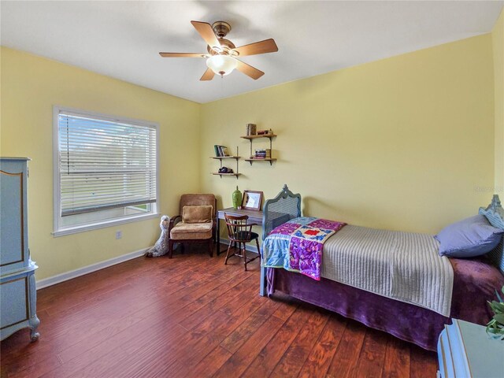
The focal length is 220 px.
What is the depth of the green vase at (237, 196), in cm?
360.0
